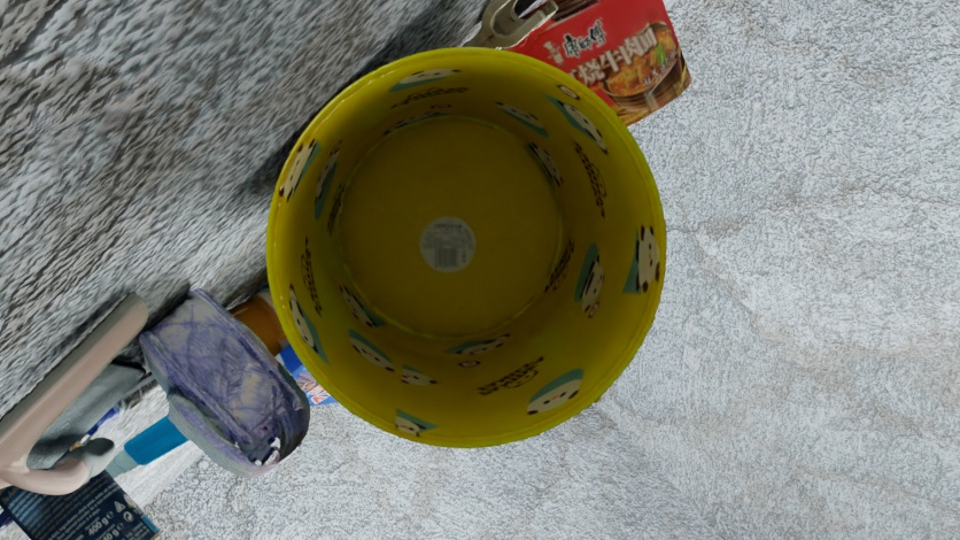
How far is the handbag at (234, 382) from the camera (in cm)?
78.5
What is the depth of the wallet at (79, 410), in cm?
72.3
